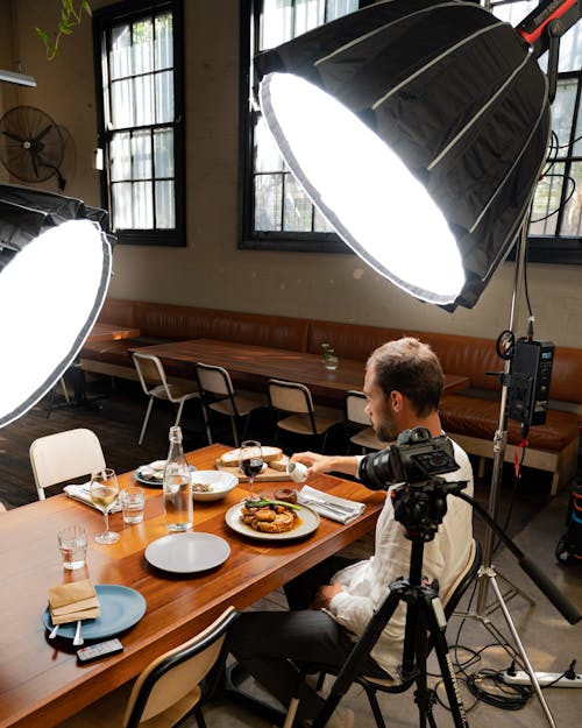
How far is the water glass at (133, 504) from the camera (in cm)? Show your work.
Edges: (132, 489), (132, 525)
Real size ~ 11.1 cm
Apparent size = 525 - 489 = 36 px
Focal length ~ 580 px
Depth = focal length * real size / apparent size = 580 * 11.1 / 36 = 178.8 cm
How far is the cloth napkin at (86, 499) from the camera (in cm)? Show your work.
Edges: (64, 486), (121, 510)
Real size ~ 20.7 cm
Apparent size = sqrt((121 - 64)**2 + (510 - 486)**2) = 62 px
Depth = focal length * real size / apparent size = 580 * 20.7 / 62 = 193.6 cm
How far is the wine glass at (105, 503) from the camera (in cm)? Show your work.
Edges: (105, 467), (105, 544)
Real size ~ 23.4 cm
Apparent size = 544 - 467 = 77 px
Depth = focal length * real size / apparent size = 580 * 23.4 / 77 = 176.3 cm
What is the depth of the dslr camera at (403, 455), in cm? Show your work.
Edges: (358, 472), (453, 446)
Real size ~ 17.7 cm
Apparent size = sqrt((453 - 358)**2 + (472 - 446)**2) = 98 px
Depth = focal length * real size / apparent size = 580 * 17.7 / 98 = 104.8 cm
